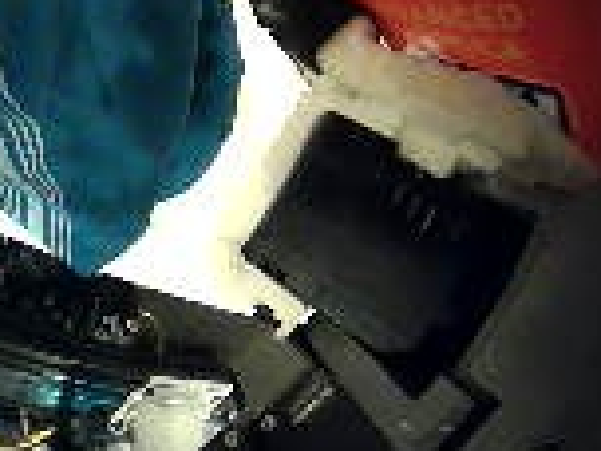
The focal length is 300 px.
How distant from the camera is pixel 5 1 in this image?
0.07 metres

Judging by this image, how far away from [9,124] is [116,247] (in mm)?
128

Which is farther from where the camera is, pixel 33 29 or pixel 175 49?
pixel 175 49

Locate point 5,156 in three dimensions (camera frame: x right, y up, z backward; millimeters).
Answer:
(-188, 40, -131)

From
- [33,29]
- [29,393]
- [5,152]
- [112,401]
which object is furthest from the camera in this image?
[112,401]

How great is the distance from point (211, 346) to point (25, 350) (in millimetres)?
1333

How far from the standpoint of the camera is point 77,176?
167 mm

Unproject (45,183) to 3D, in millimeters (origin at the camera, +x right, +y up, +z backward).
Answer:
(-177, 24, -162)

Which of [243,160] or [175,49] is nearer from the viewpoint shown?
[175,49]

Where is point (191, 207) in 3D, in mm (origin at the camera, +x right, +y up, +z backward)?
(-113, 17, -308)

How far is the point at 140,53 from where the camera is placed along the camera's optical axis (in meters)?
0.14

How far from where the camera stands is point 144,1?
0.12 meters

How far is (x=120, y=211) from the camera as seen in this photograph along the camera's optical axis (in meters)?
0.20

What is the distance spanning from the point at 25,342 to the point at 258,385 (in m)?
1.88

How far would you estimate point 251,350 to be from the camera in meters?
1.63

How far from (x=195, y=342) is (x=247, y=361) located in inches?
15.14

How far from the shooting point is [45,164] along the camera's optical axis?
0.494ft

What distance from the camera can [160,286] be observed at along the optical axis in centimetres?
34.8

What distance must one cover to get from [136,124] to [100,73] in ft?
0.13

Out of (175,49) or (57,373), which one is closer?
(175,49)

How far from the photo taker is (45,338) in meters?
0.27

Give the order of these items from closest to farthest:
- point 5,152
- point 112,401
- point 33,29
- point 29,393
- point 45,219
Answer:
point 33,29
point 5,152
point 45,219
point 29,393
point 112,401

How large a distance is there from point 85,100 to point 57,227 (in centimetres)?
11.9
